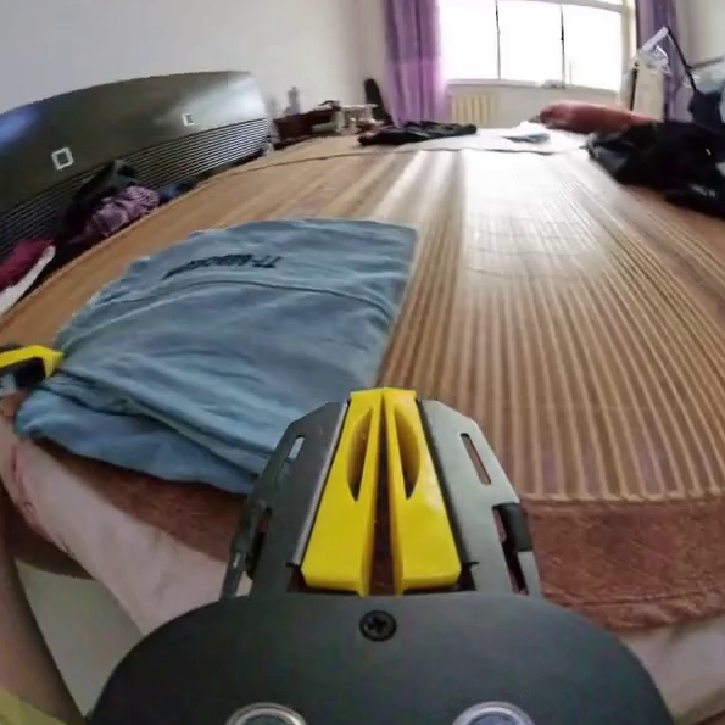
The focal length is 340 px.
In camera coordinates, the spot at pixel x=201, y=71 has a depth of 127 cm.
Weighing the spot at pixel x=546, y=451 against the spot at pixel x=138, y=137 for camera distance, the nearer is the spot at pixel x=546, y=451.
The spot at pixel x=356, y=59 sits 264 cm from the camera.
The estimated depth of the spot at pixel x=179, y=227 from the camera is 62 cm.
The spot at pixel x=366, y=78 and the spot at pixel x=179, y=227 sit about 347 cm from each other.
